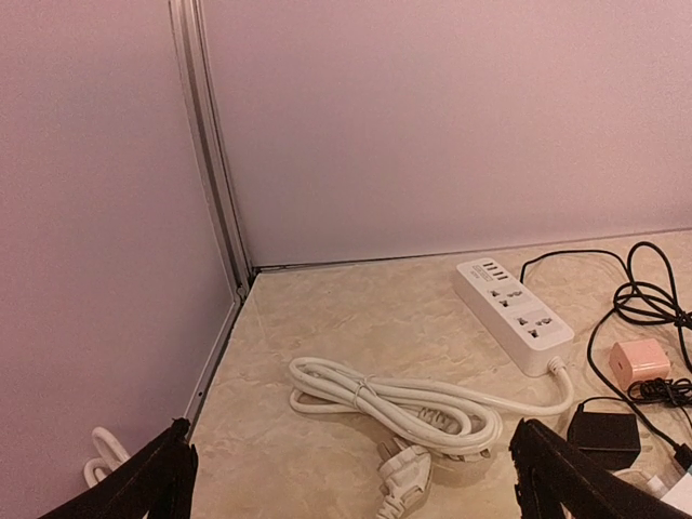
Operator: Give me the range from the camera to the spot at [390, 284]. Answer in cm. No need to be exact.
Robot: Approximately 45 centimetres
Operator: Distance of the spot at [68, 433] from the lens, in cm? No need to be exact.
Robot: Approximately 19 centimetres
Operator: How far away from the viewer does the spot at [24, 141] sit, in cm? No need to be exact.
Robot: Approximately 17 centimetres
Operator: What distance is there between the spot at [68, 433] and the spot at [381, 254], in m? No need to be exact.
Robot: Approximately 0.44 metres
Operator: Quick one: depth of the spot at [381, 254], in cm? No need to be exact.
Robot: Approximately 54 centimetres
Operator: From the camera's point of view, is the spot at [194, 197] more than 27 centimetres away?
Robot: Yep
